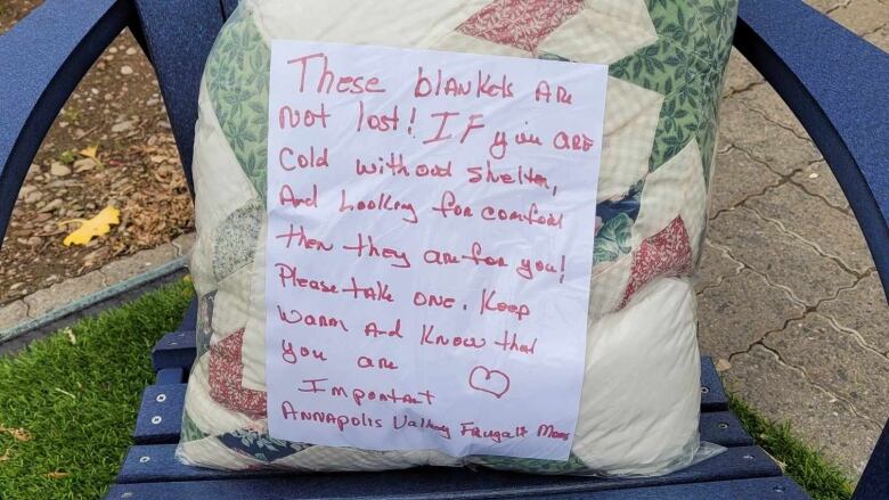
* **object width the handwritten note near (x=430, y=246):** 21.4cm
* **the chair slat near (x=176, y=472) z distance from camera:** 108.6cm
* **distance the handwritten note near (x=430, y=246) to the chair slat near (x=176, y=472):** 25.7cm
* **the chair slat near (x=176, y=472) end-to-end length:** 47.3cm
